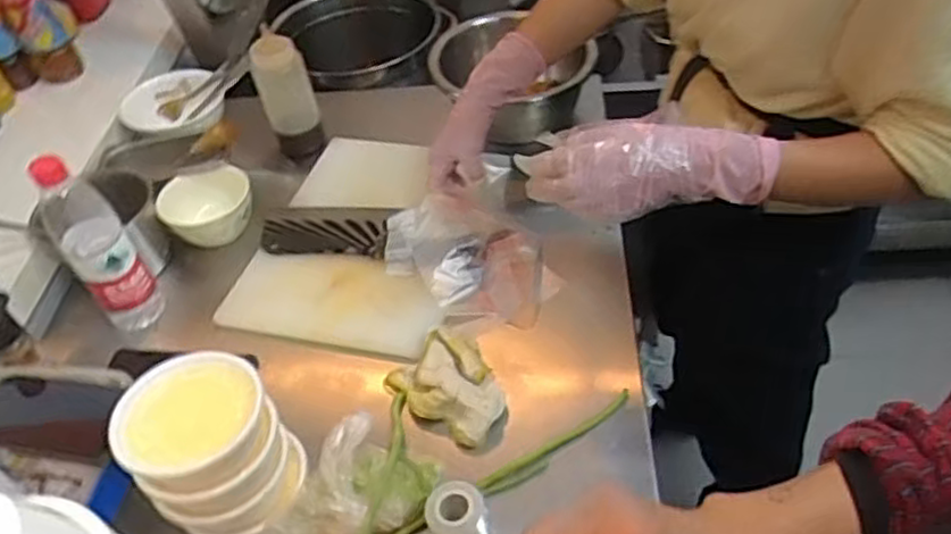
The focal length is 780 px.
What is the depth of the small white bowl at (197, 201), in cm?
99.8
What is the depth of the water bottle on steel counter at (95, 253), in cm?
86.0
